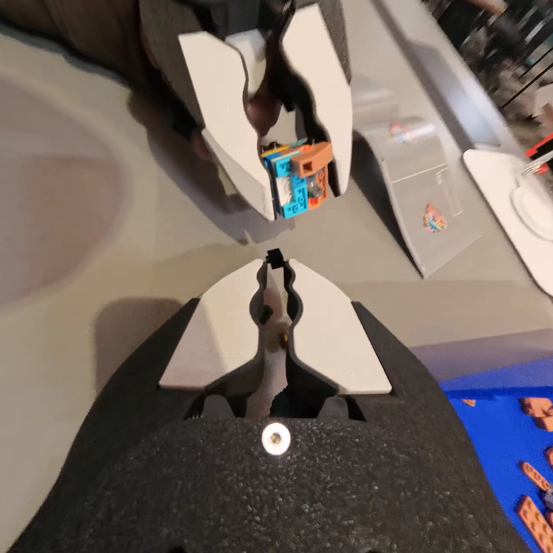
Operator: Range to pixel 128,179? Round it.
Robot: Roughly 17 cm.
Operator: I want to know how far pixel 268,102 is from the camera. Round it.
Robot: Maybe 16 cm.
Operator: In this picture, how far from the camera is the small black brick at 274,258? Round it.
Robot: The camera is 14 cm from the small black brick at 274,258.
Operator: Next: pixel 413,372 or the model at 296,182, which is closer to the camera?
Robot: The nearer one is pixel 413,372.
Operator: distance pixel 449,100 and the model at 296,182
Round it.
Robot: 46 cm or so.
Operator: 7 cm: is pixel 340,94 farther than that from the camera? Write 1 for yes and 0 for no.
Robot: 1
